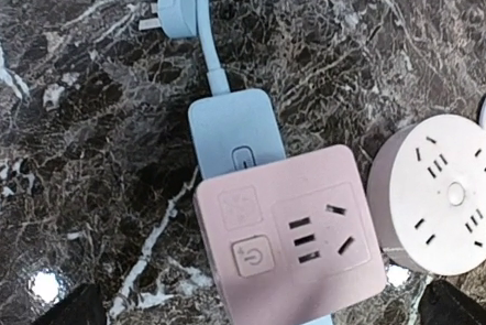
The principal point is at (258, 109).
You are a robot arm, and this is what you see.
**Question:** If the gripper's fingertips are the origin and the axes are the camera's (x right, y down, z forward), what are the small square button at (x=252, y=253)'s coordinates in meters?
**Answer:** (-0.005, -0.007, 0.026)

